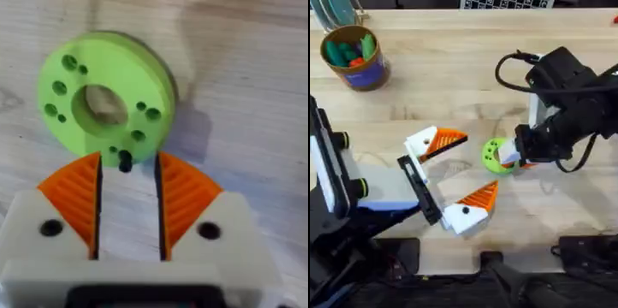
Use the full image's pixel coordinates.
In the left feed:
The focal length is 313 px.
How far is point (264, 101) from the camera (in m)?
0.18
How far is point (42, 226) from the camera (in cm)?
14.8
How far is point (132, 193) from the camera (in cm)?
25.7
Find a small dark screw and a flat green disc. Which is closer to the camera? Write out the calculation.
Small dark screw: at (124, 160), depth ≈ 20.3 cm
Flat green disc: at (99, 69), depth ≈ 18.0 cm
Compare the depths: 18.0 < 20.3
Answer: flat green disc
